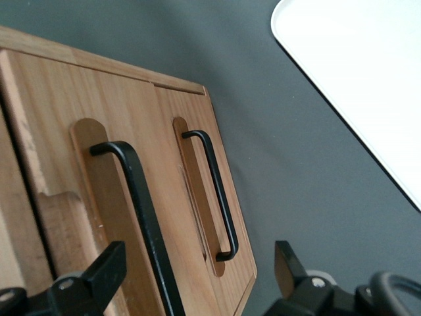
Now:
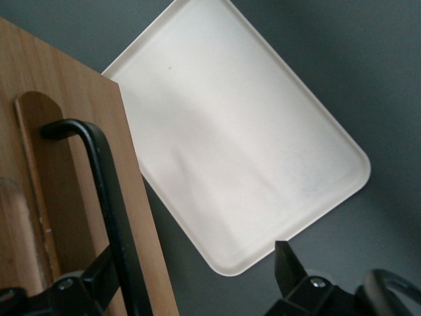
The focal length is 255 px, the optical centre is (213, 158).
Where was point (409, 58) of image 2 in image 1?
out of view
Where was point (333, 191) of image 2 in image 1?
out of view
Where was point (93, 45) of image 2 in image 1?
out of view
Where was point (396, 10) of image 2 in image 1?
out of view
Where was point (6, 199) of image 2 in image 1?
moved
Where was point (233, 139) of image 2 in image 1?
out of view
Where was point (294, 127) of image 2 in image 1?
out of view
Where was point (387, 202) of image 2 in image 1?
out of view
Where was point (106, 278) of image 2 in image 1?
on the gripper
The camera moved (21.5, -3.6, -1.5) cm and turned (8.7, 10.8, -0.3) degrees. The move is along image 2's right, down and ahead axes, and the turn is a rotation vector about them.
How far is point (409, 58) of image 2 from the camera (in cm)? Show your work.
In image 1: out of view, so can't triangulate
Depth: about 32.8 cm
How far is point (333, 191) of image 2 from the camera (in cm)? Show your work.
In image 1: out of view, so can't triangulate
Depth: about 35.2 cm
